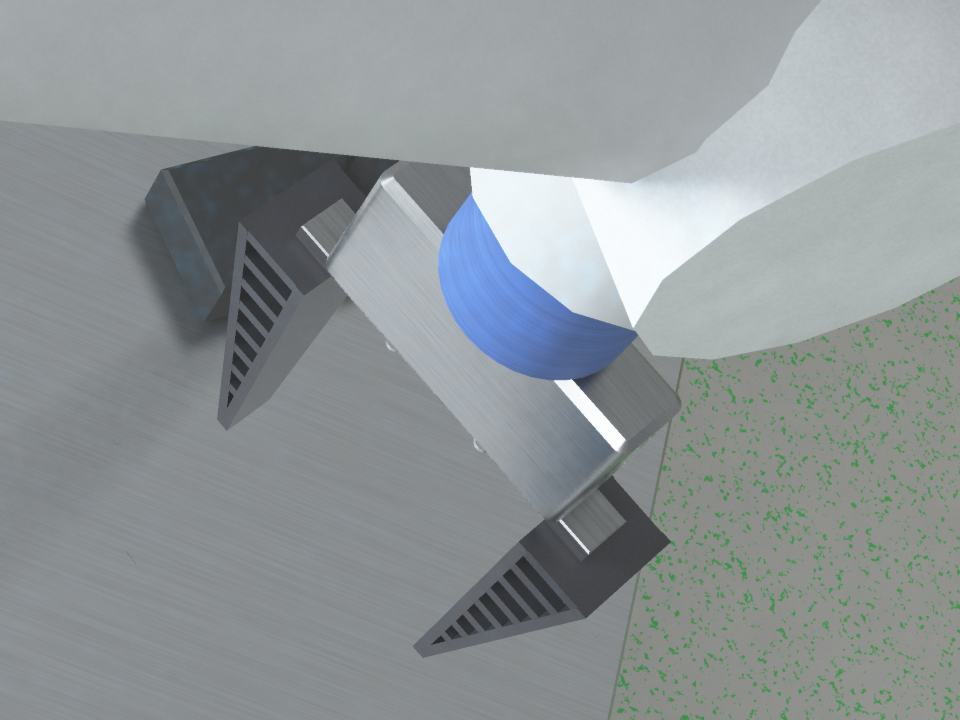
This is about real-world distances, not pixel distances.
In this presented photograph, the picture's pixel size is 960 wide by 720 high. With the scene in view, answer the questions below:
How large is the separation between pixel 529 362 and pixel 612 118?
6.27 inches

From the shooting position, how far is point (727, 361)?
6.562 ft

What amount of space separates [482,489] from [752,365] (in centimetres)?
106.9

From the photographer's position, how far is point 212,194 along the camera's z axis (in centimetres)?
94.3

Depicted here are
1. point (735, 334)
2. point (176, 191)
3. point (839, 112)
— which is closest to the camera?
point (839, 112)

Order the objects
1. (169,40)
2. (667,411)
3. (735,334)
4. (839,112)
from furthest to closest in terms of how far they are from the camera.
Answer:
(667,411) > (735,334) > (839,112) > (169,40)

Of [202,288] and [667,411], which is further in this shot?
[202,288]

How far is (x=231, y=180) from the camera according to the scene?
3.116 ft

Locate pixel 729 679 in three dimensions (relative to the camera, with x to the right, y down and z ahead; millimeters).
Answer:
(199, 255, 1860)

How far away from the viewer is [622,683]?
1.820 metres

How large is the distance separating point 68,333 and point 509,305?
43.7 centimetres

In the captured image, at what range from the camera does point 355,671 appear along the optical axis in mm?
908

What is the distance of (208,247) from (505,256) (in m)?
0.435

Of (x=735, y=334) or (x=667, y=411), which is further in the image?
(x=667, y=411)

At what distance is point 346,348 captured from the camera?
97.1cm

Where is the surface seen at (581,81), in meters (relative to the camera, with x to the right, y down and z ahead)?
(0.016, -0.044, 0.367)

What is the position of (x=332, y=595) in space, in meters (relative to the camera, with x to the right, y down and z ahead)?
(-0.058, 0.093, 0.918)

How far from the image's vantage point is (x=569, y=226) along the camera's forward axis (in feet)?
1.546

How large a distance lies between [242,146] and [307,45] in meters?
0.677

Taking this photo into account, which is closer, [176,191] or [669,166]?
[669,166]

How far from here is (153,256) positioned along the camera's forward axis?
953 millimetres

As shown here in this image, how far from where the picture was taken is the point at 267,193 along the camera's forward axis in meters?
0.954

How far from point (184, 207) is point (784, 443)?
1123mm
